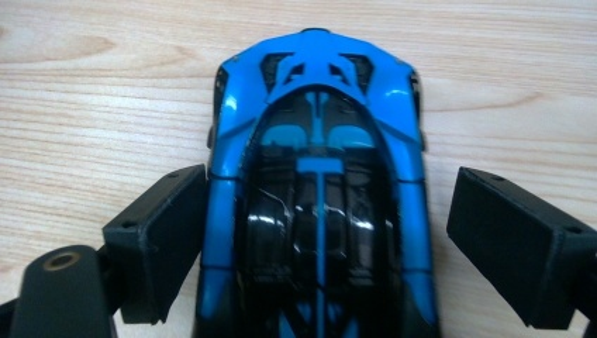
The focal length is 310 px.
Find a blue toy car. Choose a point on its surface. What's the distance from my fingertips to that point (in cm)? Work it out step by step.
Where the fingertips would meet: at (322, 186), depth ≈ 11.2 cm
Blue toy car: at (316, 257), depth ≈ 7.1 cm
Forward = object depth - fingertip depth = 7.1 - 11.2 = -4.1 cm
Right of the fingertips ≈ -0.5 cm
Down from the fingertips ≈ 1.4 cm
Total distance = √(forward² + right² + down²) = √((-4.1)² + (-0.5)² + 1.4²) = 4.4 cm
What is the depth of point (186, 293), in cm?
9.2
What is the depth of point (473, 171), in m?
0.08
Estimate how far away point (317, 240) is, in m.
0.07
